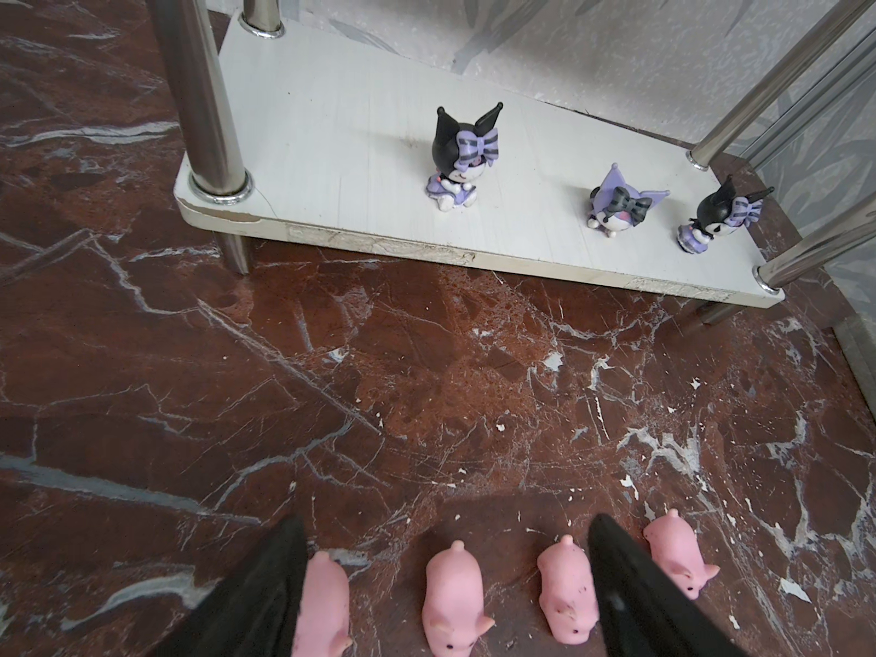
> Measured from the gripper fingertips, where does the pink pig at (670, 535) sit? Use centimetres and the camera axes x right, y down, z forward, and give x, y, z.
(14.6, 7.9, 15.1)
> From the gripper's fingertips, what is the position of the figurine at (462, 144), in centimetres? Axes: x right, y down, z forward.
(0.7, -14.8, 11.7)
